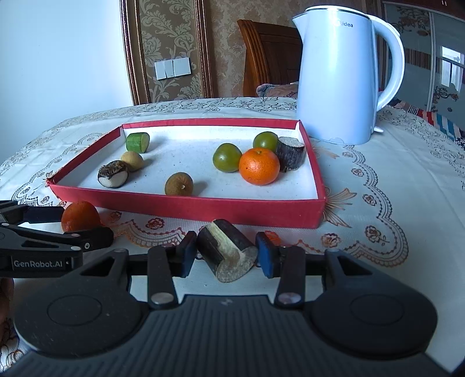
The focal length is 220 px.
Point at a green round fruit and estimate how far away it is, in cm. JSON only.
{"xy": [226, 157], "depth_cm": 24.0}
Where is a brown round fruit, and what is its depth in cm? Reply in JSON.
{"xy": [180, 185], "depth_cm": 20.4}
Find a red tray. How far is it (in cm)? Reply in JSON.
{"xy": [181, 144], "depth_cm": 33.5}
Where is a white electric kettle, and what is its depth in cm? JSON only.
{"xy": [339, 101], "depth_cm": 28.8}
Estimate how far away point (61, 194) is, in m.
0.216
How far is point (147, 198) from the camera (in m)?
0.184
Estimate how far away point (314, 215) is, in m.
0.164
